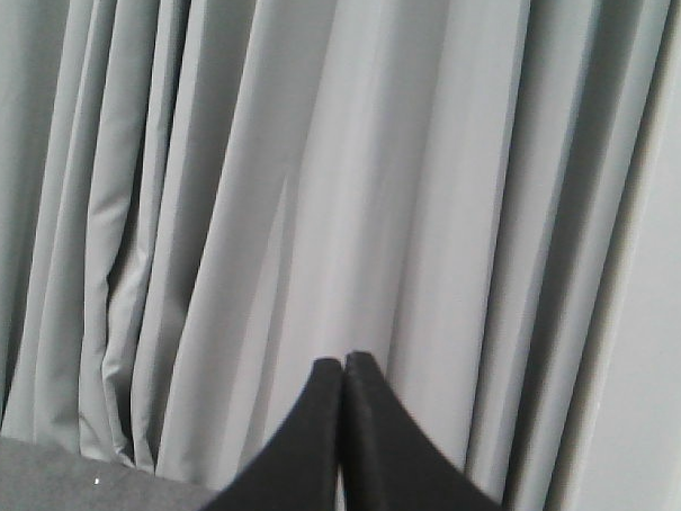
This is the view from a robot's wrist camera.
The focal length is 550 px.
- Could you estimate how far the point at (281, 266) is from the camera? Round it.
- ~75 cm
- Where along the depth axis is the point at (307, 11), counting from the camera? Round it.
- ~72 cm
- I want to know how far the point at (495, 37) is from the point at (307, 11). Round it.
- ~24 cm
- How far do you reckon the point at (179, 179) is from the point at (281, 266)? Round it.
- ~17 cm
